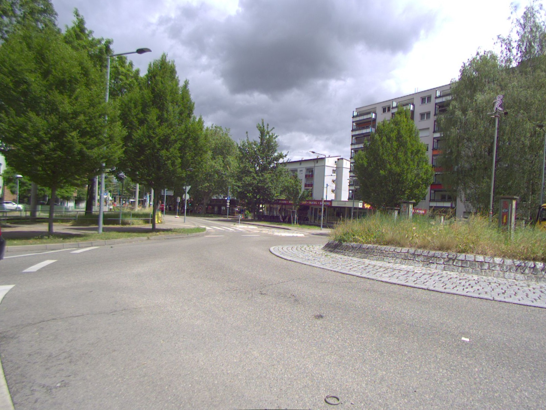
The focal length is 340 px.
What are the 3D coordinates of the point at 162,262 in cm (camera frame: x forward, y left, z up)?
(811, 267, -133)

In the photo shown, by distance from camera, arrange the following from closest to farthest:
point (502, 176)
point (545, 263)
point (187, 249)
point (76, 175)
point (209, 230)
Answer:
point (545, 263) → point (187, 249) → point (76, 175) → point (209, 230) → point (502, 176)

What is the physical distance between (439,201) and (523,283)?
53132 mm

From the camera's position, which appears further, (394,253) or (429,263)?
(394,253)

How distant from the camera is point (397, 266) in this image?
25.6ft

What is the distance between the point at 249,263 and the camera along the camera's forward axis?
27.1ft

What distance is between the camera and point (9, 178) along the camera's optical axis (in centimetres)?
4084

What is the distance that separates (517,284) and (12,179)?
49.1 m

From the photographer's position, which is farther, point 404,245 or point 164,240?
point 164,240

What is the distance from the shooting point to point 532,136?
84.7 feet

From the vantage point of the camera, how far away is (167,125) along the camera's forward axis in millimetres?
16755

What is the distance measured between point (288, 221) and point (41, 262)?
38412 mm

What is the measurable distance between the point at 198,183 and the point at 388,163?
1971 inches

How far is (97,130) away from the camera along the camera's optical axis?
12.1 meters

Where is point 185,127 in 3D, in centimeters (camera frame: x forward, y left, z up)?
(1748, 453, 385)

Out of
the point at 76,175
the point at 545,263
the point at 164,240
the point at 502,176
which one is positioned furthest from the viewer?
the point at 502,176

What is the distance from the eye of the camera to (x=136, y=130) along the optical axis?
16.2 m

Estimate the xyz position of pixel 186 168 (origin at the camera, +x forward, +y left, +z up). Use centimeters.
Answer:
(1901, 488, 199)

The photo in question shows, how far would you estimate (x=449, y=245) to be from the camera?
8256 mm

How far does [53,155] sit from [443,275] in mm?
11764

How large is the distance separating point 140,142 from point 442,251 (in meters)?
14.0

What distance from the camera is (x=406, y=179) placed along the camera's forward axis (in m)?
26.4

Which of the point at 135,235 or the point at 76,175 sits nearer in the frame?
the point at 76,175
